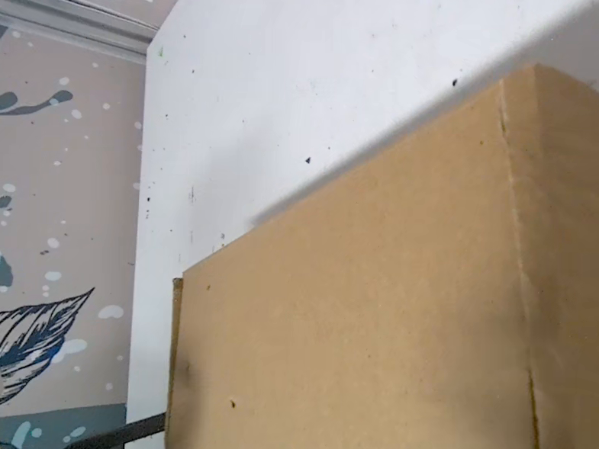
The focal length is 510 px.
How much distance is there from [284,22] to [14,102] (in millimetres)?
510

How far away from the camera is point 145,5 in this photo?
0.752 meters

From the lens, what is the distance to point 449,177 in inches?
5.17

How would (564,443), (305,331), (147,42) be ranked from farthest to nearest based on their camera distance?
1. (147,42)
2. (305,331)
3. (564,443)

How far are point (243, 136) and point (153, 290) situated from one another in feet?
0.902

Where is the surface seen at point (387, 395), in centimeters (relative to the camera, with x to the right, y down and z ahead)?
(2.5, 4.5, 14.2)

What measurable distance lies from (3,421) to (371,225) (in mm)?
699

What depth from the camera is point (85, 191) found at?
78.6 cm

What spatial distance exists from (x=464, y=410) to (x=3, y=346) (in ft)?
2.385

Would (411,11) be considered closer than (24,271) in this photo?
Yes

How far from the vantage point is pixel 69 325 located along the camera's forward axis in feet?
2.498

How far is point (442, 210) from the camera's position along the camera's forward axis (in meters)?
0.132

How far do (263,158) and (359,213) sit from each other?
8.48 inches

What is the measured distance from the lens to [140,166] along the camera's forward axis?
0.816m

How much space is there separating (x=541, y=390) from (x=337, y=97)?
22.2 cm

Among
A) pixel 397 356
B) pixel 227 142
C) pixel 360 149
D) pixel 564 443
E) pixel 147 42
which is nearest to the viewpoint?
pixel 564 443

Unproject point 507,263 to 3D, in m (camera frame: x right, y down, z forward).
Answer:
(0.046, 0.008, 0.107)

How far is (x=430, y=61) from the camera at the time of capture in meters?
0.219

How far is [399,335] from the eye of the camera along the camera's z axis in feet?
0.462

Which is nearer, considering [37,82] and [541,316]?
[541,316]

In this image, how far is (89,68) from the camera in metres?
0.804

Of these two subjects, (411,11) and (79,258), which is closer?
(411,11)

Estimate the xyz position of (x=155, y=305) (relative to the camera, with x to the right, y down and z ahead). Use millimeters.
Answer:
(-143, 84, 622)
